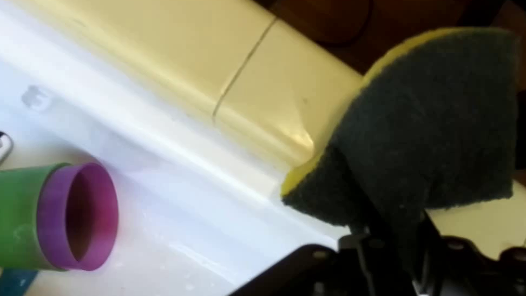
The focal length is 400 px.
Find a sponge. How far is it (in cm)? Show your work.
Pixel: (429, 117)
Opposite edges: (378, 212), (513, 37)
Span in pixels = sqrt((513 - 378)^2 + (212 - 37)^2) = 221 px
Actual span: about 6.8 cm
Depth = focal length * actual span / span in pixels = 400 * 6.8 / 221 = 12.3 cm
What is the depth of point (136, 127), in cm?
19.1
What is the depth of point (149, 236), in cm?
33.0
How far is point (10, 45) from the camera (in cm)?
17.9
